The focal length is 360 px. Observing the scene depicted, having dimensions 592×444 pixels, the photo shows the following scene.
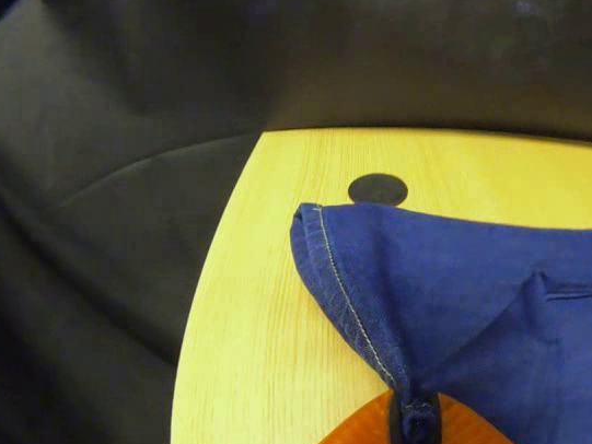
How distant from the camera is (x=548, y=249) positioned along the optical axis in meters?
0.209

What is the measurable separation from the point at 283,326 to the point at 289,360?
28 millimetres

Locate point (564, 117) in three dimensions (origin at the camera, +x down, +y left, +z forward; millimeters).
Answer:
(-167, -320, 331)

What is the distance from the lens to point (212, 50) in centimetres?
34.2

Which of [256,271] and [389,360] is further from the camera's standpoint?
[256,271]

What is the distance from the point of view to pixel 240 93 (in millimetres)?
387

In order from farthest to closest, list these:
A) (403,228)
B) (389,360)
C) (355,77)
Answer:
(355,77) > (403,228) > (389,360)

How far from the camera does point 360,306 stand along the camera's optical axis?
0.185 meters

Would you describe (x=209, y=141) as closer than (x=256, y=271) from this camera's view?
No

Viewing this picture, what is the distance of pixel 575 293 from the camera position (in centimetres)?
17.4

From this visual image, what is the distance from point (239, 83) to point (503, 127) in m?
0.329

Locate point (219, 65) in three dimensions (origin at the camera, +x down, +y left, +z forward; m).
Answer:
(-0.197, 0.102, 0.357)

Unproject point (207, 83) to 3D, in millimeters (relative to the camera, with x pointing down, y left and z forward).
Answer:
(-180, 117, 377)

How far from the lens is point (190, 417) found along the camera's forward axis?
0.179 meters

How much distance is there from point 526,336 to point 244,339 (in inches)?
7.06

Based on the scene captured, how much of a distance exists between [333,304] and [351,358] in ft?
0.132

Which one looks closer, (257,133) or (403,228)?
(403,228)

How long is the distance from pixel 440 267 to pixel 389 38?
0.270 metres

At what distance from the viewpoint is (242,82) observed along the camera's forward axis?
0.375 meters

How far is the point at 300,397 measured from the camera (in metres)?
0.179

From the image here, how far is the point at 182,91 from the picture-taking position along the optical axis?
384 millimetres

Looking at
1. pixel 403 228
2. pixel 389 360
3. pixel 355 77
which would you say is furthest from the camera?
pixel 355 77

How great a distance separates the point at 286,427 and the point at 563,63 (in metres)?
0.464
